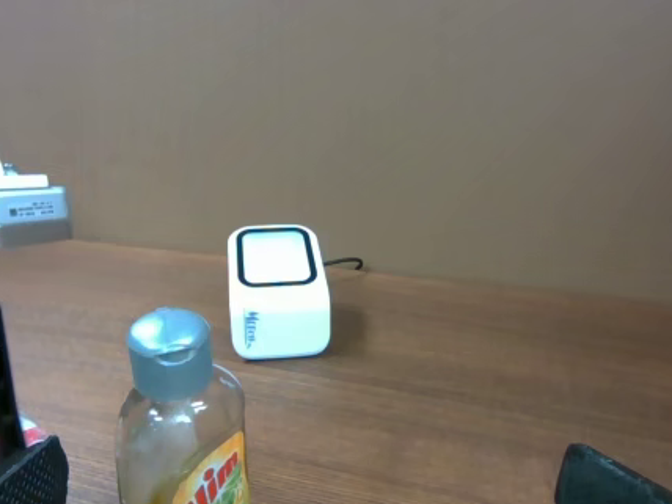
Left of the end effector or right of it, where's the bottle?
left
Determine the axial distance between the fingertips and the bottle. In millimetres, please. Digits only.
83
